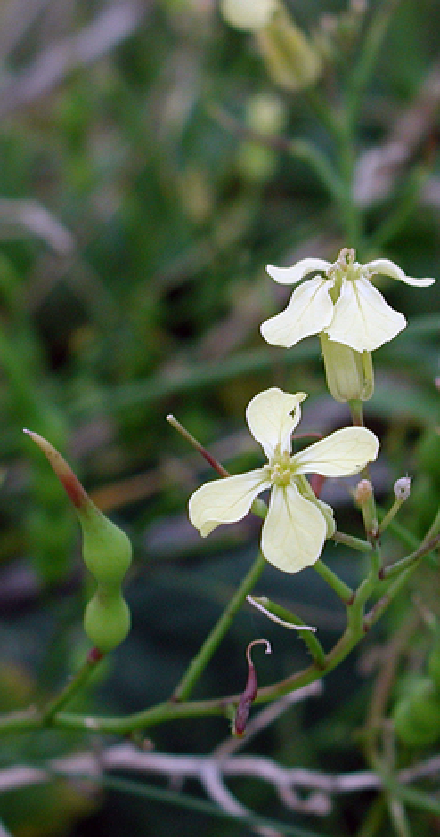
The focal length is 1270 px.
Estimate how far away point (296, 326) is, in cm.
16.8
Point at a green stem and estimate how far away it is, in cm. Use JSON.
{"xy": [218, 633], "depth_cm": 18.8}
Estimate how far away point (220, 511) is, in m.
0.17
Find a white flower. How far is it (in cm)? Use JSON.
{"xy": [284, 481], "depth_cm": 16.9}
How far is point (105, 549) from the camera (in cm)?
17.6
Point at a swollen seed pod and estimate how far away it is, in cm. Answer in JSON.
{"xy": [97, 558], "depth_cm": 17.6}
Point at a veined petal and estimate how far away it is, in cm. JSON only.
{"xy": [293, 531], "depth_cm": 16.0}
